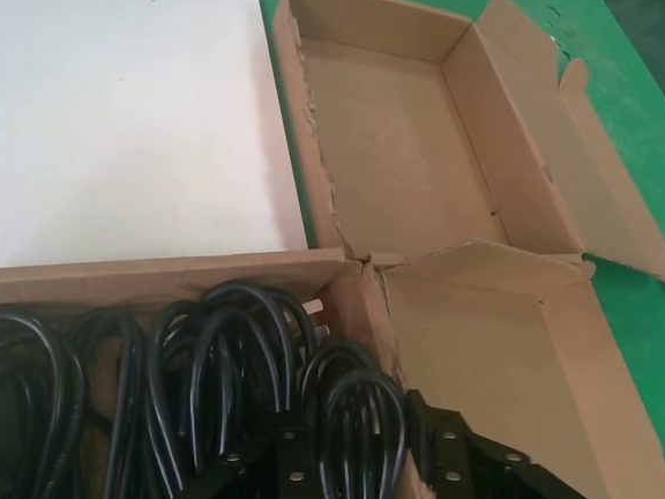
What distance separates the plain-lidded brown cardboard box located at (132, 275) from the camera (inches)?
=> 7 in
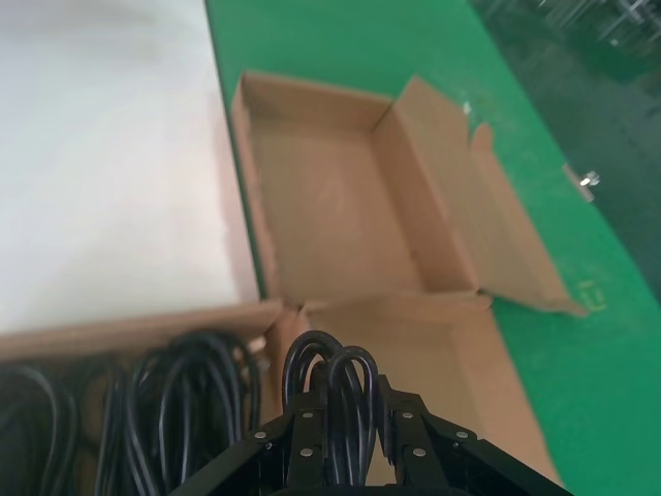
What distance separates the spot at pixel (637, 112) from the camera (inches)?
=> 111 in
